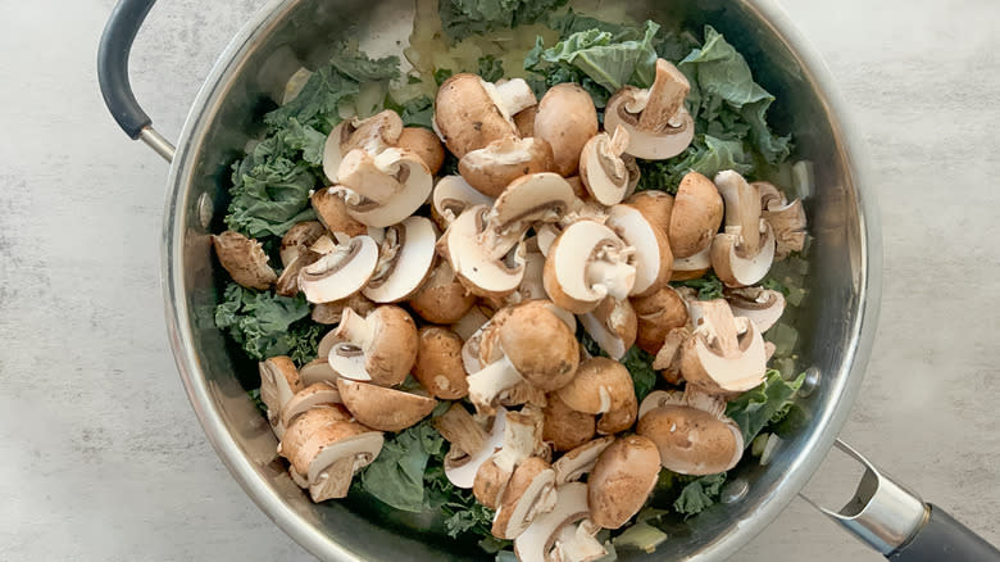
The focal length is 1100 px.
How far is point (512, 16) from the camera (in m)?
0.480
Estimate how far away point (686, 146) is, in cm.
46.6
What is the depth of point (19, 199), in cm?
54.1
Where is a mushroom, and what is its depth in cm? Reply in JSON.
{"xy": [741, 235], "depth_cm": 45.7}
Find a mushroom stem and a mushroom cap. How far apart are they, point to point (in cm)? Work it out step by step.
Mushroom stem: at (664, 98), depth ≈ 44.8 cm
Mushroom cap: at (383, 406), depth ≈ 44.3 cm
Difference in the image plane ≈ 17.0 cm
Depth difference = 44.8 - 44.3 = 0.5 cm
Straight-line distance = sqrt(difference in the image plane^2 + depth difference^2) = sqrt(17.0^2 + 0.5^2) = 17.0 cm
